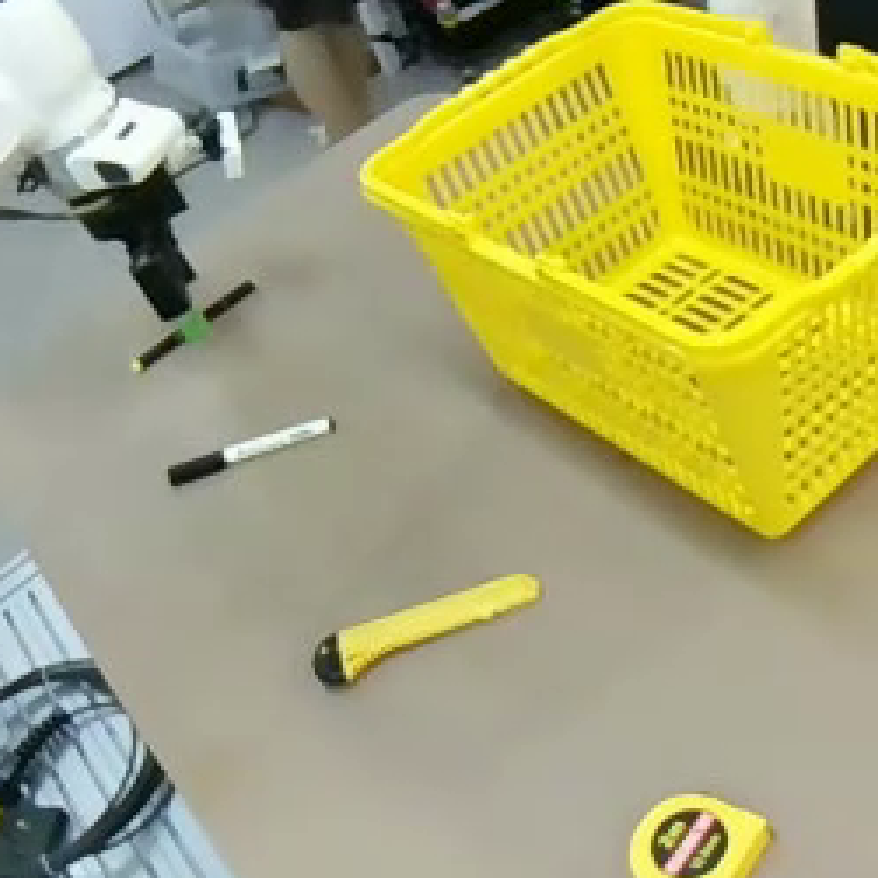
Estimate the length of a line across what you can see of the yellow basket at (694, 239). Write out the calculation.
True span ≈ 27.8 cm
Edges: (570, 417), (800, 53)
Span in pixels = √((800 − 570)² + (417 − 53)²) = 431 px
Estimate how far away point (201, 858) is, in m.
0.884
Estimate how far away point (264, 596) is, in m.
0.839
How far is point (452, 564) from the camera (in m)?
0.808
